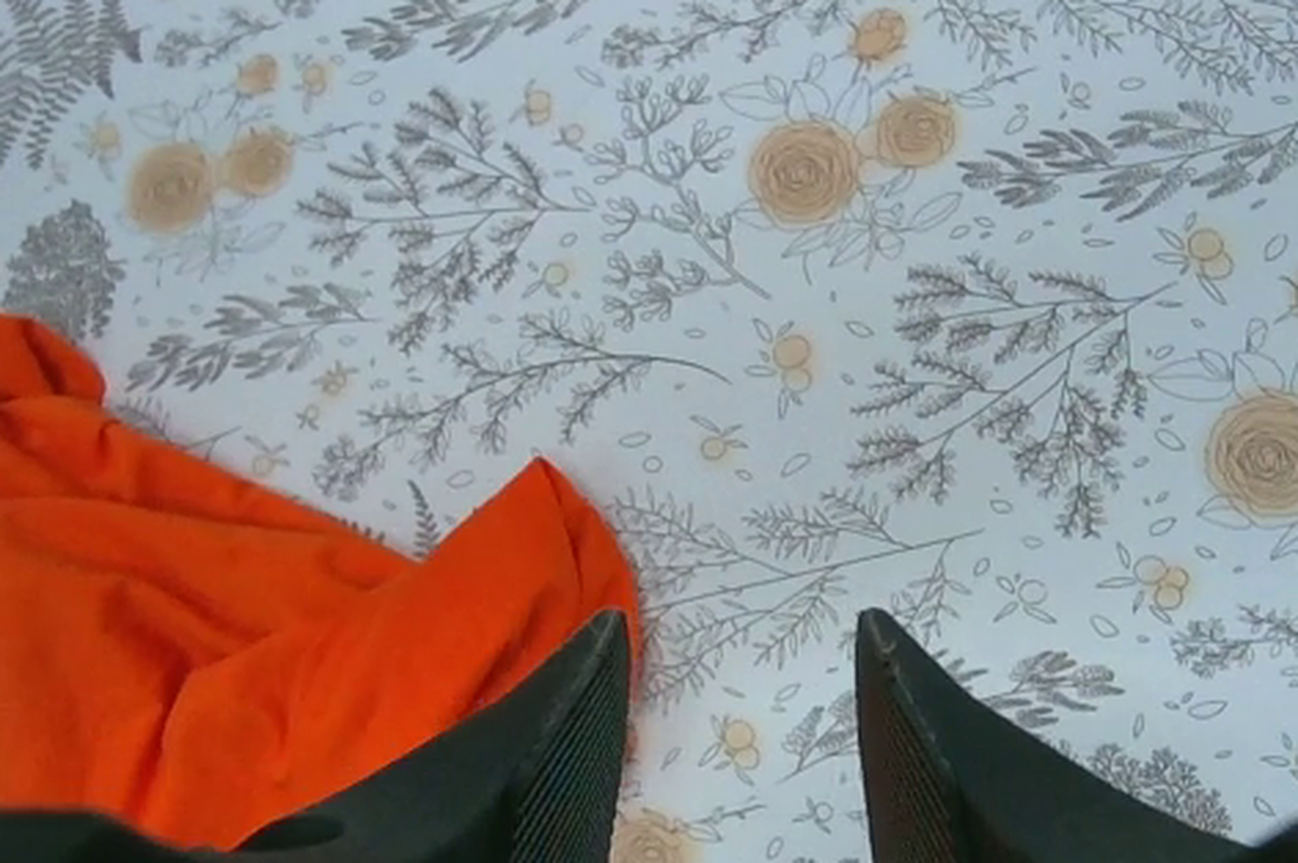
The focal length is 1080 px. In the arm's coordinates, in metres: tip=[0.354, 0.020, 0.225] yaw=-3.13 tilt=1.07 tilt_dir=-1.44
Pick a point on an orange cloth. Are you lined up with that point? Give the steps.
Orange cloth: pixel (116, 628)
Spot straight below the gripper: (889, 673)
Error right in the picture ≈ -0.263 m
Error up in the picture ≈ 0.014 m
Picture right, in the arm's axes = (cos(yaw), sin(yaw)) = (cos(-3.13), sin(-3.13)) = (-1.000, -0.012)
Picture up, in the arm's axes = (-sin(yaw), cos(yaw)) = (0.012, -1.000)
Move = error right × picture right + error up × picture up = -0.263 × (-1.000, -0.012) + 0.014 × (0.012, -1.000) = (0.263, -0.011) m
New position = tip + move = (0.354, 0.020) + (0.263, -0.011) = (0.617, 0.009) m
Distance to move = √(0.263² + (-0.011)²) = 0.263 m
Lined up (within 0.02 m)? 0.263 ≥ 0.02, so no
